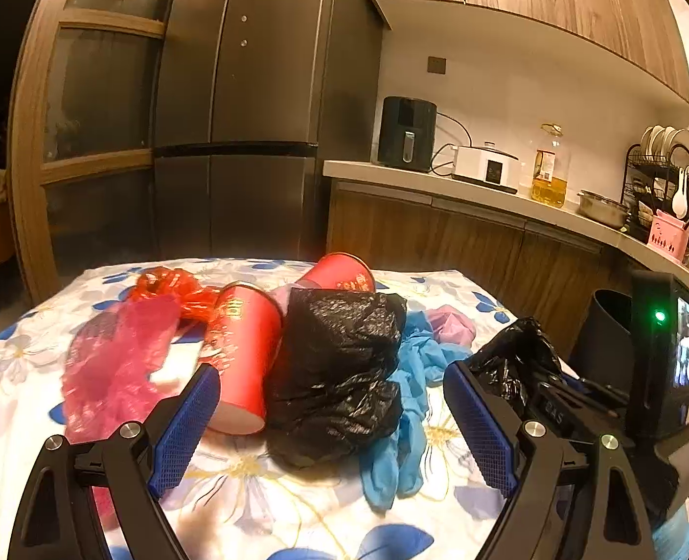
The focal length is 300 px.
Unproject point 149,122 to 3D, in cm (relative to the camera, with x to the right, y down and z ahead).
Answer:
(-83.9, -69.8, 98.3)

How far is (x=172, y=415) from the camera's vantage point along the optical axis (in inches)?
2.88

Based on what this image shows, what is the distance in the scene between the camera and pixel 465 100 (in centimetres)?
113.1

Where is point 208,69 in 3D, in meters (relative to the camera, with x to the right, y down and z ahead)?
(-0.445, -0.712, 0.757)

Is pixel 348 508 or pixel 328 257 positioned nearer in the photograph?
pixel 348 508

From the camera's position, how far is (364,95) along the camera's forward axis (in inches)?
42.76

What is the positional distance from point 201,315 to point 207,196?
0.809 meters

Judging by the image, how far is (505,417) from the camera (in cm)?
7.6

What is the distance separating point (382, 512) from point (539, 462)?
12.8cm

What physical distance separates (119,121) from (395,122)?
112.6 centimetres

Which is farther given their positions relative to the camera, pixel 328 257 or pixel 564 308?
pixel 564 308

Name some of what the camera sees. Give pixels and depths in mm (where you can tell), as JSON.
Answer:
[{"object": "crumpled black bag", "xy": [338, 369], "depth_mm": 158}, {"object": "pink bag", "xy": [113, 360]}, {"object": "wooden cabinet", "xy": [423, 227], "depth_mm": 877}, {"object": "blue-flowered cloth", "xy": [314, 531], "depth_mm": 122}, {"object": "blue plastic bag", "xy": [407, 408]}, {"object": "tall dark fridge", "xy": [236, 115], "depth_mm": 790}]

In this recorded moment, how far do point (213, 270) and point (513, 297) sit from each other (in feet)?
2.785

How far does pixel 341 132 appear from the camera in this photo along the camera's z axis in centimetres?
97.3

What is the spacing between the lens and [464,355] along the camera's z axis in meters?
0.255

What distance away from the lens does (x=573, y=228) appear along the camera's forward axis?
0.698 m

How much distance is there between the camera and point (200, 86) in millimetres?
789

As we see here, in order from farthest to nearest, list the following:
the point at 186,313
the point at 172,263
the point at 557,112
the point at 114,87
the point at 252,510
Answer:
the point at 557,112, the point at 114,87, the point at 172,263, the point at 186,313, the point at 252,510
